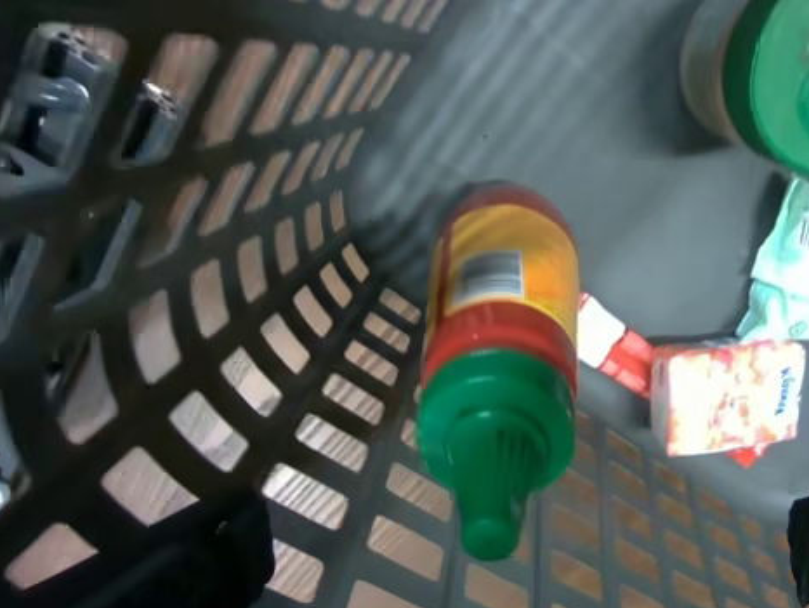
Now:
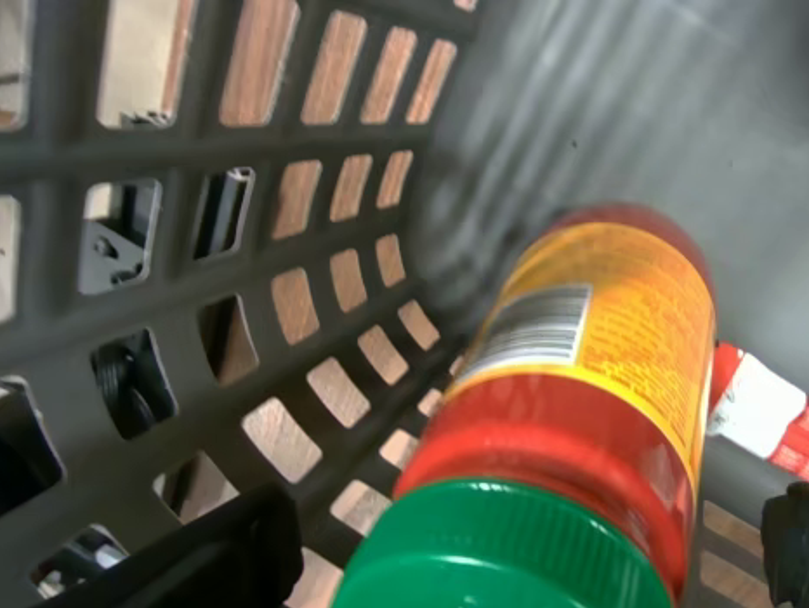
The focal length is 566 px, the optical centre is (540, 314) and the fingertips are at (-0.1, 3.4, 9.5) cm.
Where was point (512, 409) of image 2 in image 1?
[499, 319]
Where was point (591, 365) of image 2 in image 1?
[533, 298]
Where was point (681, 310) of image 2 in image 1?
[566, 269]
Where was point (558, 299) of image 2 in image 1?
[502, 259]
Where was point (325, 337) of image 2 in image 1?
[301, 269]
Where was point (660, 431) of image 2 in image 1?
[567, 335]
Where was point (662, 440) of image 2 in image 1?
[569, 339]
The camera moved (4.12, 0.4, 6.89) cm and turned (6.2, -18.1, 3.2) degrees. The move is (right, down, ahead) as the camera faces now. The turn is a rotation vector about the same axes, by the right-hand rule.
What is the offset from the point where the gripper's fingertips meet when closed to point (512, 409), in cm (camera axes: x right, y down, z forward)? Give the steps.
Match in image 1: (499, 319)
Lens distortion: small
Corrected for the turn = (499, 319) rotated by (-6.2, 18.1, -3.2) degrees = (683, 379)
Shift in x = 683 − 512 = 171 px
Pixels from centre = 683 − 540 = 143 px
Depth = (focal length × move right − pixels from centre × move ahead) ÷ shift = (566 × 4.12 − 143 × 6.89) ÷ 171 = (2331.92 − 985.27) ÷ 171 = 1346.65 ÷ 171 = 7.9 cm
Right of the camera = (x − centre x) × depth ÷ focal length = (512 − 540) × 7.9 ÷ 566 = -0.4 cm
Down from the camera = (y − centre y) × depth ÷ focal length = (409 − 314) × 7.9 ÷ 566 = 1.3 cm
From the fingertips = (right, down, depth) − fingertips = (-0.4, 1.3, 7.9) − (-0.1, 3.4, 9.5) = (-0.3, -2.1, -1.6) cm
If I closed now, would that point be between the fingertips? no
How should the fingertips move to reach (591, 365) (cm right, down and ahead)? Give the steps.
Match in image 1: (533, 298)
Lens distortion: small
Corrected for the turn = (533, 298) rotated by (-6.2, 18.1, -3.2) degrees = (718, 356)
Shift in x = 718 − 591 = 127 px
Pixels from centre = 718 − 540 = 178 px
Depth = (focal length × move right − pixels from centre × move ahead) ÷ shift = (566 × 4.12 − 178 × 6.89) ÷ 127 = (2331.92 − 1226.42) ÷ 127 = 1105.5 ÷ 127 = 8.7 cm
Right of the camera = (x − centre x) × depth ÷ focal length = (591 − 540) × 8.7 ÷ 566 = 0.8 cm
Down from the camera = (y − centre y) × depth ÷ focal length = (365 − 314) × 8.7 ÷ 566 = 0.8 cm
From the fingertips = (right, down, depth) − fingertips = (0.8, 0.8, 8.7) − (-0.1, 3.4, 9.5) = (0.9, -2.6, -0.8) cm
If I closed now, would that point be between the fingertips? no
